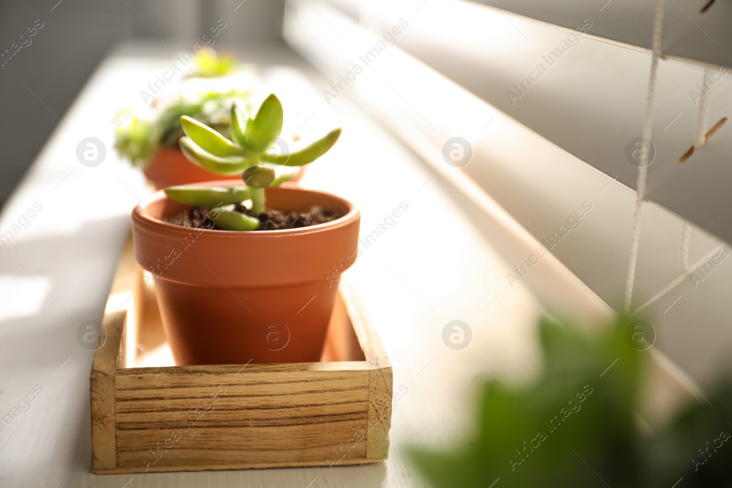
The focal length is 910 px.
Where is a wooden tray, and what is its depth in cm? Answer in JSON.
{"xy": [232, 396], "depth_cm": 33.5}
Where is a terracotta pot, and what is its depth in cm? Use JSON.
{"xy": [247, 280], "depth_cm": 34.9}
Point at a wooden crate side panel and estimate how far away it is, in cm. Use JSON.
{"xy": [236, 416], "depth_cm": 33.8}
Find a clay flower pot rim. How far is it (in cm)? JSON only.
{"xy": [154, 222], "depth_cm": 35.5}
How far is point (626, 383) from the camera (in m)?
0.18
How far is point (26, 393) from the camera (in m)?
0.39
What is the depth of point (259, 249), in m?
0.34
